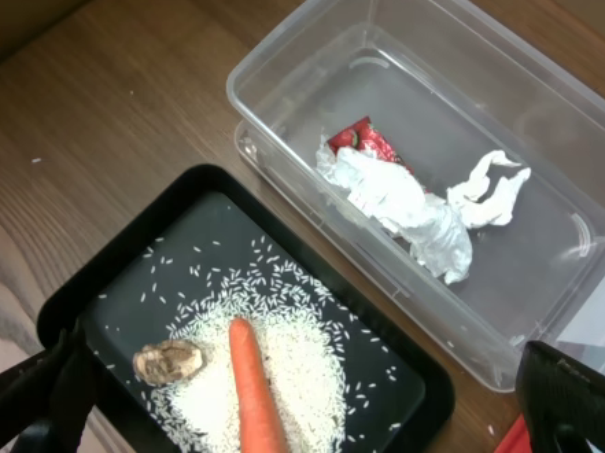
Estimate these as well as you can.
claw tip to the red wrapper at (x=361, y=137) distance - 31.6 centimetres.
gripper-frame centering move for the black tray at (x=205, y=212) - 8.8 centimetres left, then 10.4 centimetres down.
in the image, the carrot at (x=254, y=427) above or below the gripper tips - Below.
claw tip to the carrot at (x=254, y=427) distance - 25.4 centimetres.
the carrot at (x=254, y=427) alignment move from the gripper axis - 3.6 centimetres left, then 20.7 centimetres down.
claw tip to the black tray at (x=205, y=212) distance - 31.0 centimetres.
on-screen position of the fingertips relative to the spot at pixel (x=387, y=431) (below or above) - Above.
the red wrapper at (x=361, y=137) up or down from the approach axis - Down.
